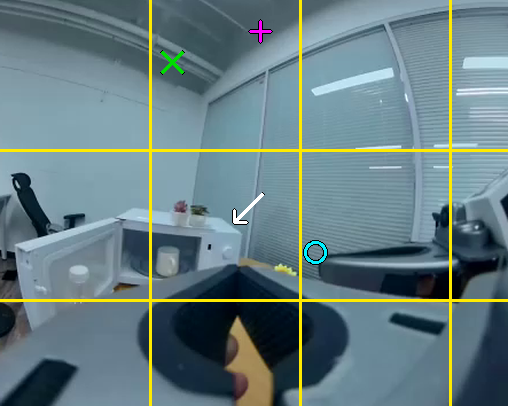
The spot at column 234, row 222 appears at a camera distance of 1.60 metres.
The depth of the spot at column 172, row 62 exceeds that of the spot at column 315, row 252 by 0.59 metres.
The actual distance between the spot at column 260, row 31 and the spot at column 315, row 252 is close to 2.47 metres.
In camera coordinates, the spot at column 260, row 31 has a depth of 1.53 metres.
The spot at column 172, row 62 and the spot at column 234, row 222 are 2.14 metres apart.
